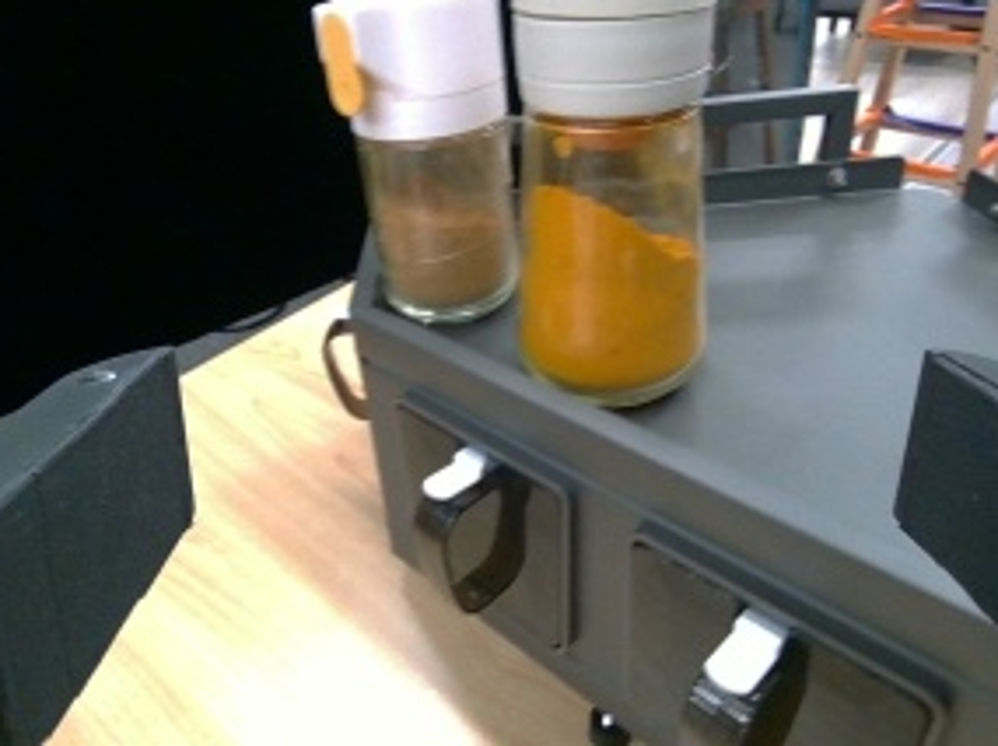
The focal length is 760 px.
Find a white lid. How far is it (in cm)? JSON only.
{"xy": [404, 33], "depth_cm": 25.3}
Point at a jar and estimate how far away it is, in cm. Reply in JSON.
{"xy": [611, 12], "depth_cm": 20.1}
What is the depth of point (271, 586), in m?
0.36
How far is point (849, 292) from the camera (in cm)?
31.5
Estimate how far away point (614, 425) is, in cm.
21.4
